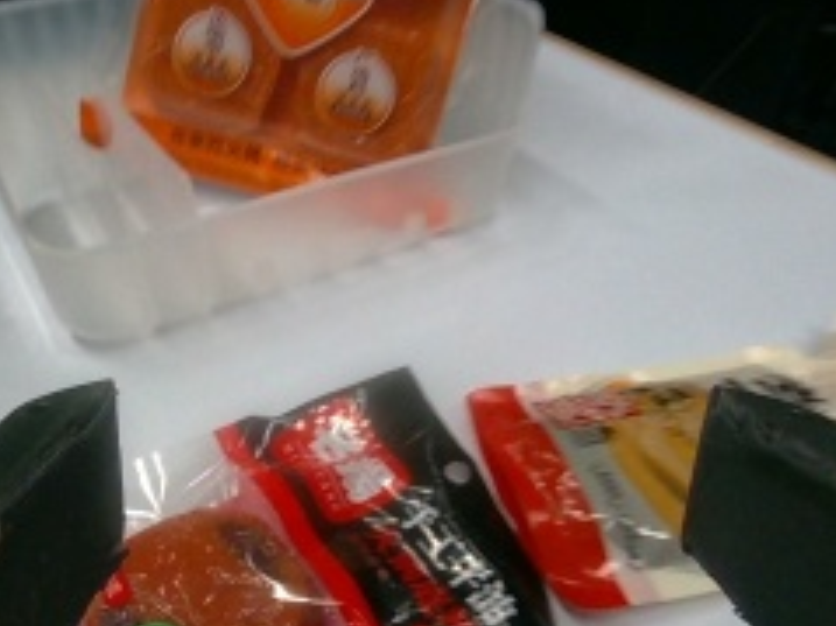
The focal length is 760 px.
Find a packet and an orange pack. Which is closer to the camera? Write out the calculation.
Packet: at (327, 578), depth ≈ 20.8 cm
Orange pack: at (288, 68), depth ≈ 34.7 cm
Compare the depths: 20.8 < 34.7
Answer: packet
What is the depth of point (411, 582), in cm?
21.2
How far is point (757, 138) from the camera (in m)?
0.436
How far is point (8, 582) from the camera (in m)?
0.067
